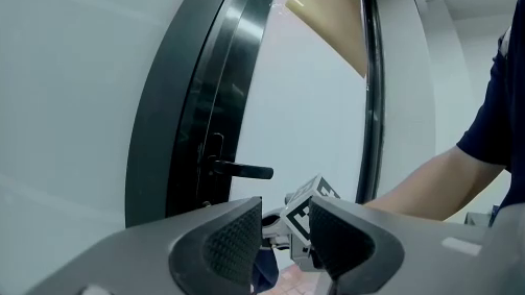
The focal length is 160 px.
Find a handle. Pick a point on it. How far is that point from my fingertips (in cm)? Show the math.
Where the fingertips would meet: pixel (293, 198), depth ≈ 11.0 cm
Handle: pixel (239, 171), depth ≈ 26.9 cm
Ahead = object depth - fingertip depth = 26.9 - 11.0 = 15.9 cm
Right of the fingertips ≈ -8.4 cm
Down from the fingertips ≈ 2.7 cm
Distance = sqrt(ahead^2 + right^2 + down^2) = sqrt(15.9^2 + (-8.4)^2 + 2.7^2) = 18.2 cm
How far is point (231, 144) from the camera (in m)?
0.31
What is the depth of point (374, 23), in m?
0.87
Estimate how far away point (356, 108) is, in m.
0.69
